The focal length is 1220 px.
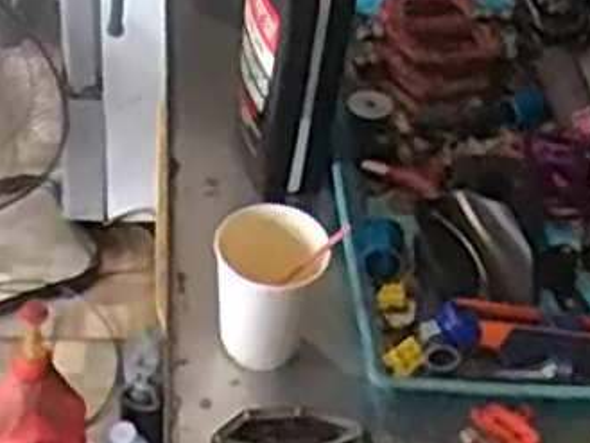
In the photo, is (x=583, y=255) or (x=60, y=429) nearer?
(x=583, y=255)

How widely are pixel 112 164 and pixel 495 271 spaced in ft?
4.39

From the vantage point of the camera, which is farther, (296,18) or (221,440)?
(296,18)

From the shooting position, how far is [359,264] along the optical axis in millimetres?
852

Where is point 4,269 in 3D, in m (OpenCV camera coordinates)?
(-0.515, 0.086, 2.155)

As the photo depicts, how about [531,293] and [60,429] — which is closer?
[531,293]

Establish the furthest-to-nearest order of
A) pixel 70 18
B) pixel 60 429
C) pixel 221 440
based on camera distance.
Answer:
pixel 70 18
pixel 60 429
pixel 221 440

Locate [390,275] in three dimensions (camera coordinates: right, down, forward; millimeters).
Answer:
(67, 38, 860)

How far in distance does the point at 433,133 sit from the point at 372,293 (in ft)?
0.68

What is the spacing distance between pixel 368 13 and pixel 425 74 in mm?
89

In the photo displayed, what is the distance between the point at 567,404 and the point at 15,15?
1746 millimetres

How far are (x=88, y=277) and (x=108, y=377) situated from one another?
20.9cm

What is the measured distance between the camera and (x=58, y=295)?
2.10 m

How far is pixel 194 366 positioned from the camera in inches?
31.83

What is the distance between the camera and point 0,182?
2.15 metres

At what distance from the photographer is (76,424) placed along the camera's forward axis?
1634 mm

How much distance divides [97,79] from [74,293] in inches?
14.85

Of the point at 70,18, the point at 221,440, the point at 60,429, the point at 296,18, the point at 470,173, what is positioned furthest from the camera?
the point at 70,18

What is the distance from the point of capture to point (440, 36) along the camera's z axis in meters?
1.05

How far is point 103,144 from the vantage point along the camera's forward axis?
6.827ft

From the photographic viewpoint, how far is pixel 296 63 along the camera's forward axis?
2.787ft

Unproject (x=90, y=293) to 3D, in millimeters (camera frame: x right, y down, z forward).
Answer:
(-349, 122, 2079)

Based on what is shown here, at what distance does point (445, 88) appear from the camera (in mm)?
1025
